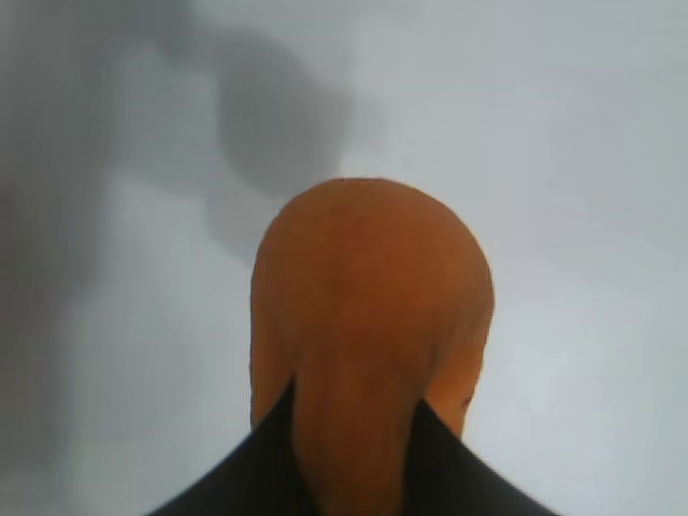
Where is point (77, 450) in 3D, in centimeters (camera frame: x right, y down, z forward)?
(-16.3, 12.4, 33.7)

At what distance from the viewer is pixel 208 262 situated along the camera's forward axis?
34.4 centimetres

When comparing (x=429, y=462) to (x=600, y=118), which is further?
(x=600, y=118)

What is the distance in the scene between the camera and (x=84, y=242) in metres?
0.34

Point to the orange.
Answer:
[371, 312]

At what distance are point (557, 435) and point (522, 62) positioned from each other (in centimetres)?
22.9

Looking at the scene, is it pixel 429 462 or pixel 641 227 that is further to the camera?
pixel 641 227

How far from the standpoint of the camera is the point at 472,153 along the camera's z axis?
13.58 inches

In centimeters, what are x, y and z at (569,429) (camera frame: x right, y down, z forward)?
(13.1, 10.8, 32.9)

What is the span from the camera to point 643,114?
34.3 cm

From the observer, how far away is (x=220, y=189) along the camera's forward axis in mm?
348

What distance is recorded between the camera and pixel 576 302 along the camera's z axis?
334 millimetres

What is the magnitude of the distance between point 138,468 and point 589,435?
0.27m

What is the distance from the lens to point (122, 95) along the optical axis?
1.162 feet

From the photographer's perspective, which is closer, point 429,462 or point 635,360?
point 429,462

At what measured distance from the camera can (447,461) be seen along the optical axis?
7.7cm

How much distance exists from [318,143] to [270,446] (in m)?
0.29

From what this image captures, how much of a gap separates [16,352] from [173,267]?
10.8 centimetres
